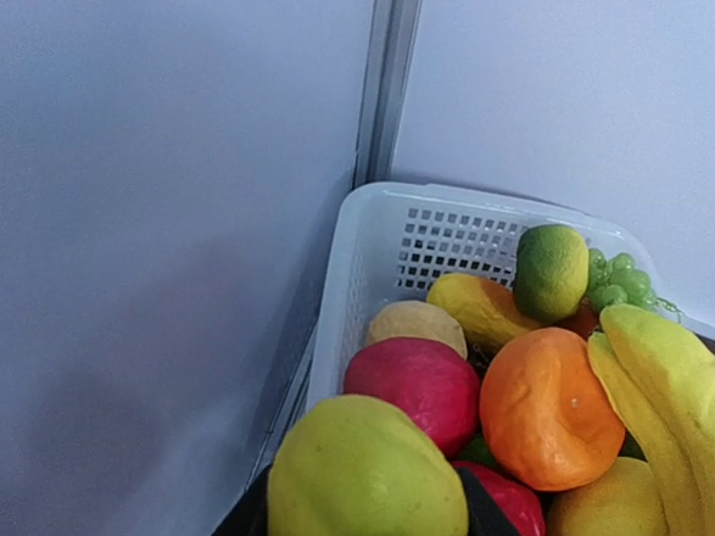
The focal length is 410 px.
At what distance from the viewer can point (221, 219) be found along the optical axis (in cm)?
14.4

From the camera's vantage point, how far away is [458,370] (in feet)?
0.649

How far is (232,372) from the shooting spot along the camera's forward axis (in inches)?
7.81

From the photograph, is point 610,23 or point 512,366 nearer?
point 512,366

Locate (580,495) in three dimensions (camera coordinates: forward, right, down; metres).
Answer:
(0.164, 0.112, 0.114)

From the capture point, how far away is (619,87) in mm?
258

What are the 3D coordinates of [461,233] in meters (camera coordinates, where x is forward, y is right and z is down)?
(0.322, 0.083, -0.028)

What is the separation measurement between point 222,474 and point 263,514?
177 mm

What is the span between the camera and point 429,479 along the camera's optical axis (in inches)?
2.58

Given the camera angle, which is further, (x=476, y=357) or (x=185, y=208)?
(x=476, y=357)

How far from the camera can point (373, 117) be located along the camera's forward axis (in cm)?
32.9

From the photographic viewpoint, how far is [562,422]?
6.20 inches

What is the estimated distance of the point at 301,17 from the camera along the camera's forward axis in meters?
0.148

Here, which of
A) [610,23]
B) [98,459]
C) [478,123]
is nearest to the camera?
[98,459]

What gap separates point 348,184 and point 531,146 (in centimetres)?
16.9

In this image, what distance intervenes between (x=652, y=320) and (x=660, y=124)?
9.22 inches

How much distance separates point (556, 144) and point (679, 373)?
0.822ft
